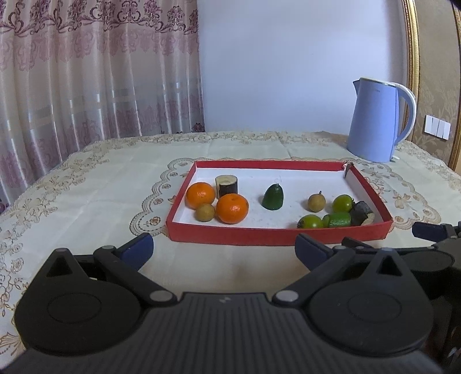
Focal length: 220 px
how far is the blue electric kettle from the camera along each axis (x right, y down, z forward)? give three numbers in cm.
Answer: (41.1, -11.7, 48.1)
